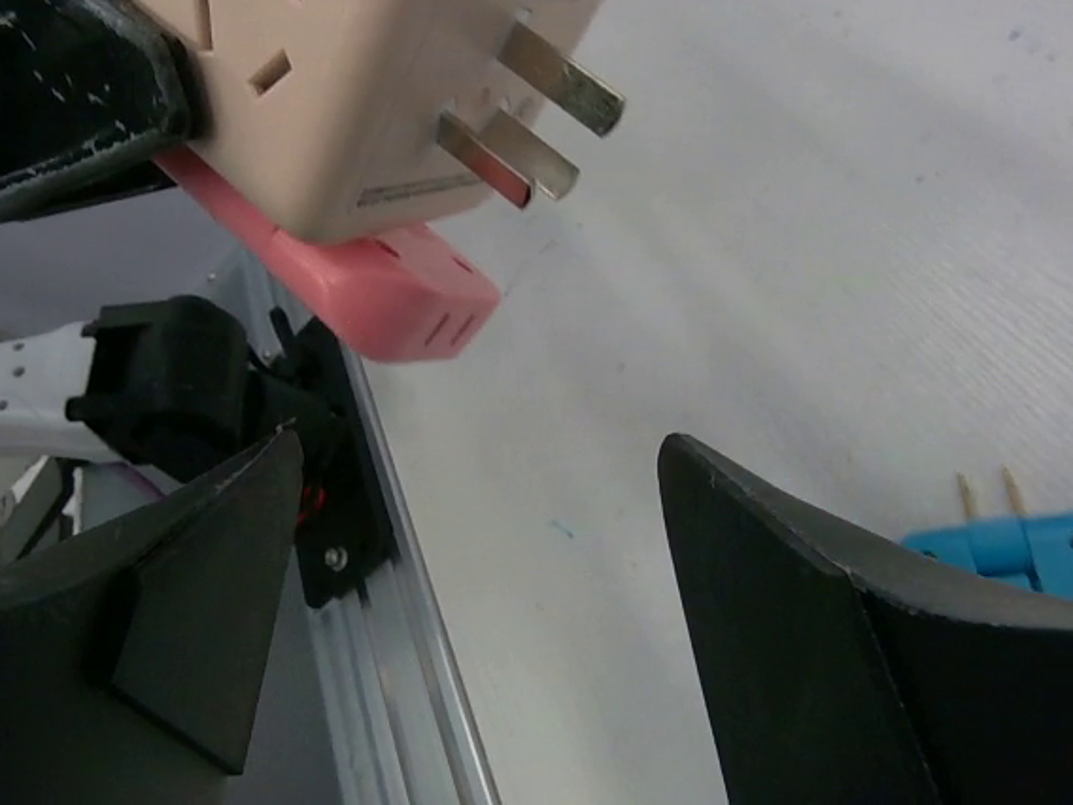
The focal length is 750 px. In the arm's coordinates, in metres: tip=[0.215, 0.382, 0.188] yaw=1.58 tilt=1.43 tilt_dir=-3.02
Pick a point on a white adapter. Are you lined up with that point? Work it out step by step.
White adapter: at (380, 40)
Where the gripper would land if lowered straight down: (801, 593)
Error right in the image ≈ 0.044 m, after correcting for the viewing angle (in raw pixels, the point is left of the landing spot)
Error up in the image ≈ 0.019 m
Image right, in the arm's axes = (cos(yaw), sin(yaw)) = (cos(1.58), sin(1.58)) = (-0.009, 1.000)
Image up, in the arm's axes = (-sin(yaw), cos(yaw)) = (-1.000, -0.009)
Move = error right * image right + error up * image up = 0.044 * (-0.009, 1.000) + 0.019 * (-1.000, -0.009) = (-0.019, 0.044) m
New position = tip + move = (0.215, 0.382) + (-0.019, 0.044) = (0.196, 0.426) m
Distance to move = sqrt((-0.019)^2 + 0.044^2) = 0.048 m
Lined up (within 0.02 m)? 0.048 >= 0.02, so no
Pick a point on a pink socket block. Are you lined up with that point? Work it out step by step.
Pink socket block: at (397, 293)
Where the gripper would land if lowered straight down: (801, 593)
Error right in the image ≈ 0.015 m, after correcting for the viewing angle (in raw pixels, the point is left of the landing spot)
Error up in the image ≈ 0.011 m
Image right, in the arm's axes = (cos(yaw), sin(yaw)) = (cos(1.58), sin(1.58)) = (-0.009, 1.000)
Image up, in the arm's axes = (-sin(yaw), cos(yaw)) = (-1.000, -0.009)
Move = error right * image right + error up * image up = 0.015 * (-0.009, 1.000) + 0.011 * (-1.000, -0.009) = (-0.011, 0.015) m
New position = tip + move = (0.215, 0.382) + (-0.011, 0.015) = (0.204, 0.397) m
Distance to move = sqrt((-0.011)^2 + 0.015^2) = 0.019 m
Lined up (within 0.02 m)? 0.019 < 0.02, so yes
